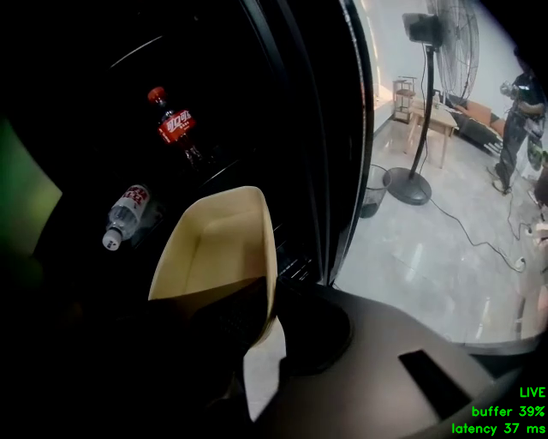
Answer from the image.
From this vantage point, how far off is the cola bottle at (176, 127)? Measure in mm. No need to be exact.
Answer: 145mm or so.
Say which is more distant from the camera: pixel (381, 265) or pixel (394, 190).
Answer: It would be pixel (394, 190).
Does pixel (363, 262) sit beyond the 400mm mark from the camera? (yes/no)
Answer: yes
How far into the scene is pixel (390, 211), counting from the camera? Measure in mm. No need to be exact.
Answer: Roughly 637mm from the viewpoint.
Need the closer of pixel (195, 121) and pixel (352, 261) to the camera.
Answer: Going with pixel (195, 121).
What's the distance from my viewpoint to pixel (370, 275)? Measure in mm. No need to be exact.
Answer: 506mm or so.
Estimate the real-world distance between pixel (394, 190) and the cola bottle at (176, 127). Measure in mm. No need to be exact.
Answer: I'd say 1088mm.
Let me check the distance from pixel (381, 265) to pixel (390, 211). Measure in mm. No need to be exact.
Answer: Roughly 350mm.
